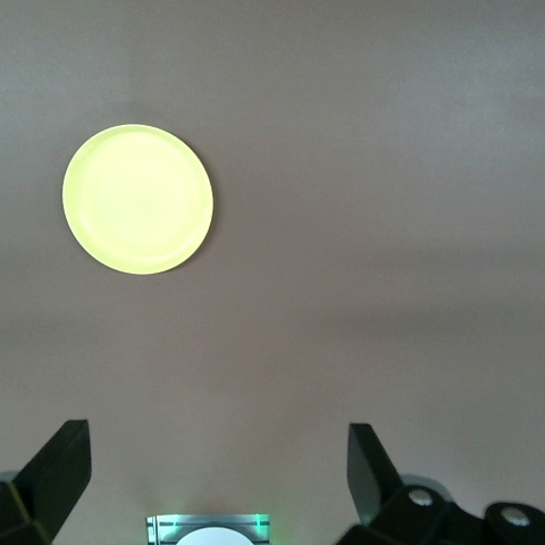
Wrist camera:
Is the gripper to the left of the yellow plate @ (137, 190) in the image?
No

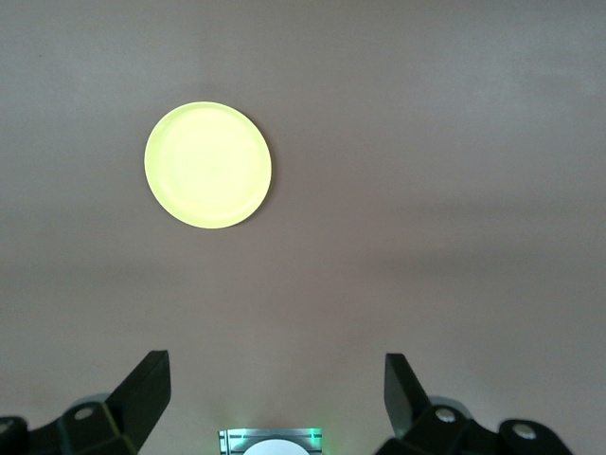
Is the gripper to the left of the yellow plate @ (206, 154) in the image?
No

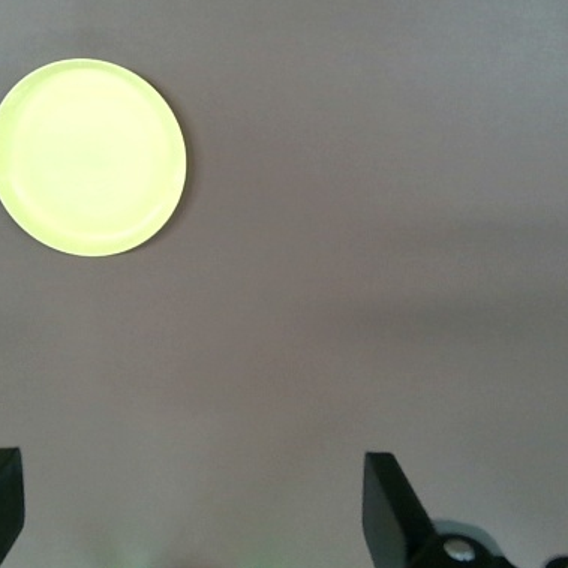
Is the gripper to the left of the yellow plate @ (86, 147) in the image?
No

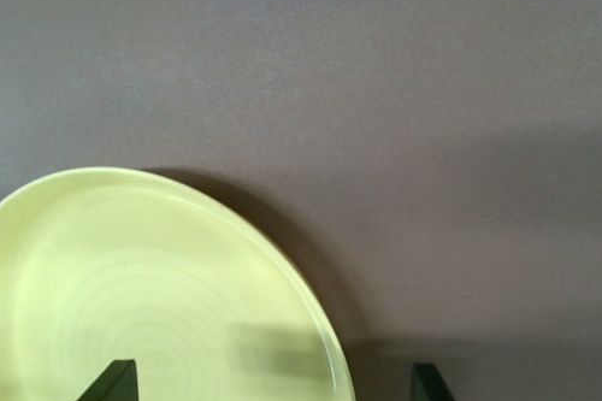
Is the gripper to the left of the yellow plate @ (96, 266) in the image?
No

